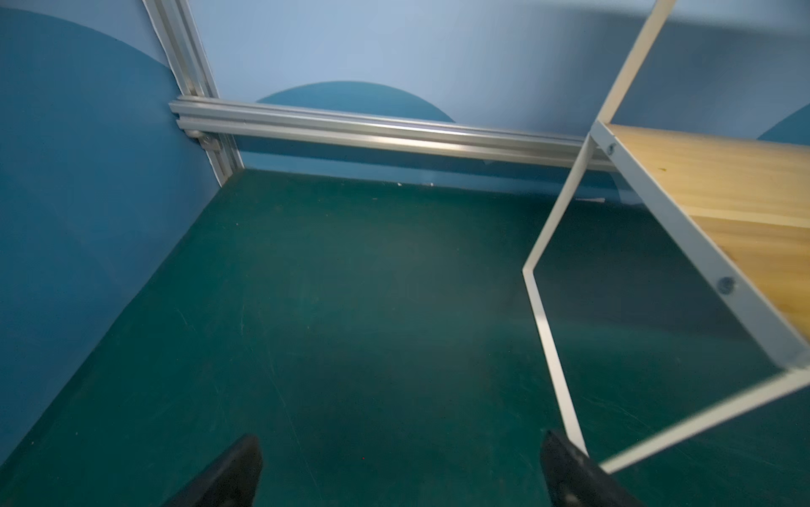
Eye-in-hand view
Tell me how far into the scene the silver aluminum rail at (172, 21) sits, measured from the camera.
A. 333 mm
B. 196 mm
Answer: A
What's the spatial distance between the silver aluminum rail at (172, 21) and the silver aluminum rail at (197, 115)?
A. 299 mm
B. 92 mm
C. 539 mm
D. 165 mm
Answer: B
